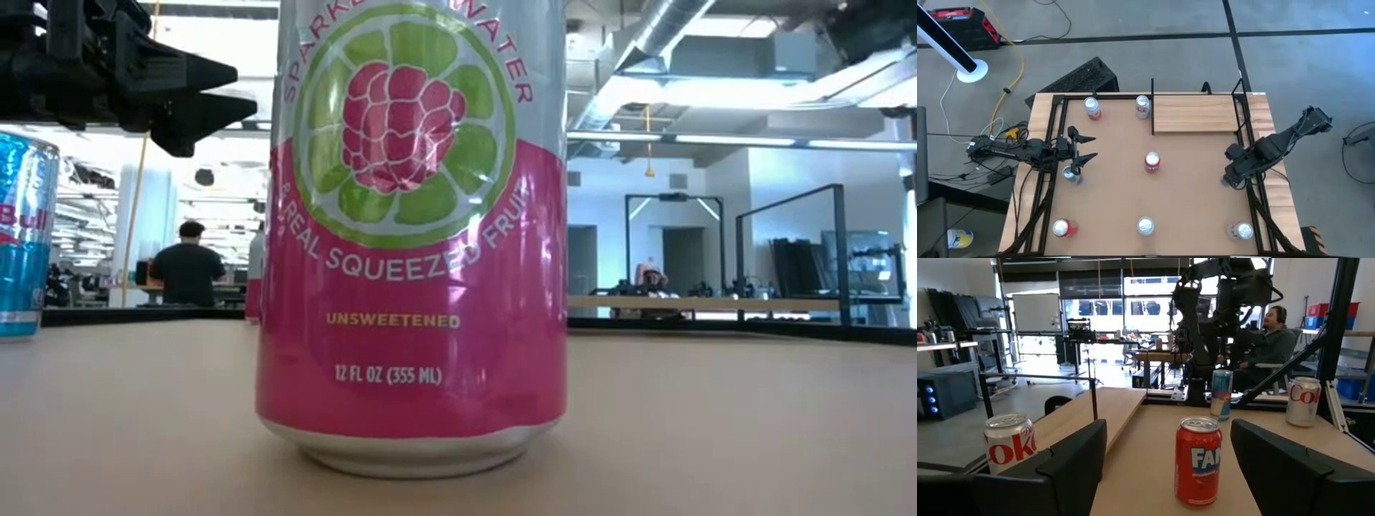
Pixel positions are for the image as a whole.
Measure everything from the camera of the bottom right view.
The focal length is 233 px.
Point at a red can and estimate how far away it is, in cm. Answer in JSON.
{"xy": [1197, 461], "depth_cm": 31.2}
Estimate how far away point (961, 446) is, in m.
2.213
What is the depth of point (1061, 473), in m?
0.063
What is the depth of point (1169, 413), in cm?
69.6
